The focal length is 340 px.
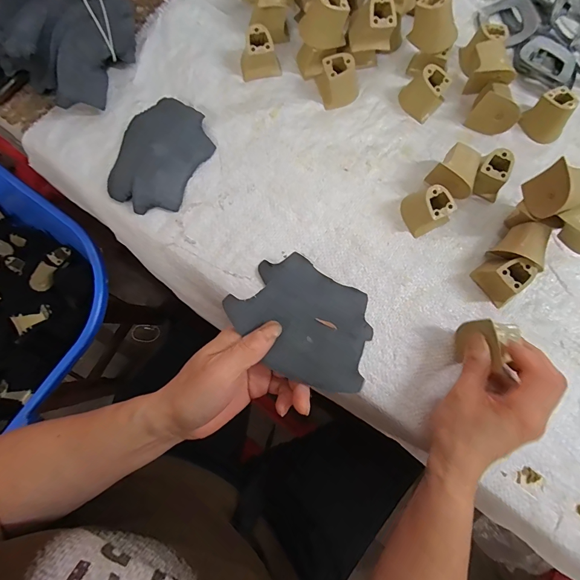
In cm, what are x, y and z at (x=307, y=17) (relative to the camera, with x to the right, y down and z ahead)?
(1.9, -28.4, 35.4)

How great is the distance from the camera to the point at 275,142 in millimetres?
375

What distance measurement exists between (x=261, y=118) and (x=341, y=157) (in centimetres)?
10.0

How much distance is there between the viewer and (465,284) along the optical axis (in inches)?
13.69

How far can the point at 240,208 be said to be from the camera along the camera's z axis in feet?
1.176

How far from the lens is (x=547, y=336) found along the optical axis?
337mm

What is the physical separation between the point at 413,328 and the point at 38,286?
487mm

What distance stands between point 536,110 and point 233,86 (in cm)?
33.6

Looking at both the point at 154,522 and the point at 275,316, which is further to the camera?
the point at 154,522

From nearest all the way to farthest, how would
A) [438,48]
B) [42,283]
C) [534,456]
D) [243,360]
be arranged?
[243,360]
[534,456]
[438,48]
[42,283]

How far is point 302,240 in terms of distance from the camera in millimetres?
352

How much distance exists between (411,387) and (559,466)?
0.149m

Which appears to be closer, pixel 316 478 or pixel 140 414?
pixel 140 414

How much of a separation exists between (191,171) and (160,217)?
6.1 centimetres

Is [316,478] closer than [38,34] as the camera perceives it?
No

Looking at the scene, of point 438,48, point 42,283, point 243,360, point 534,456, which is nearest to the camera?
point 243,360

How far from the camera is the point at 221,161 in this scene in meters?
0.368

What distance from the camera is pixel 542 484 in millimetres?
308

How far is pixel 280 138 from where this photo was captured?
376 mm

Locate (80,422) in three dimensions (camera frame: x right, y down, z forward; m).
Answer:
(-0.163, 0.103, 0.264)

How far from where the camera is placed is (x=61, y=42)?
331 millimetres

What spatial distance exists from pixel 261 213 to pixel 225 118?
0.121 meters

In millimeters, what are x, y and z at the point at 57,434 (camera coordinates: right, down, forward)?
(-178, 111, 261)
